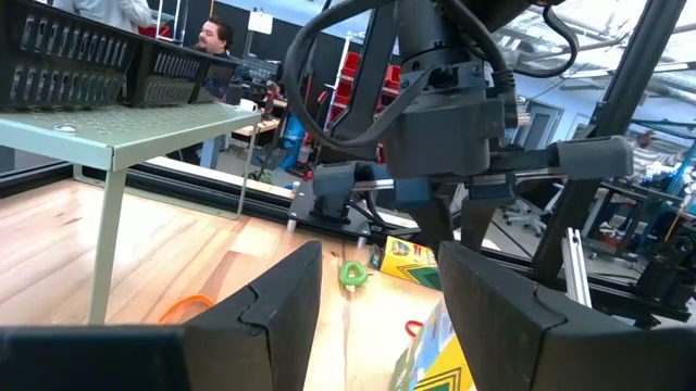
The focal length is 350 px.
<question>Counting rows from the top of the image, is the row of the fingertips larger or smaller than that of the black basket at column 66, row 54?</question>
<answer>larger</answer>
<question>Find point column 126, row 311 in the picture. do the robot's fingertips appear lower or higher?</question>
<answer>higher</answer>
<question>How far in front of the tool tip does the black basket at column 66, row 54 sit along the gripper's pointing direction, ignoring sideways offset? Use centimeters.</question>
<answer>11 cm</answer>
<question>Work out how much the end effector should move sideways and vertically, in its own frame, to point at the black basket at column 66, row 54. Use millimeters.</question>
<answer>163 mm left, 64 mm up</answer>
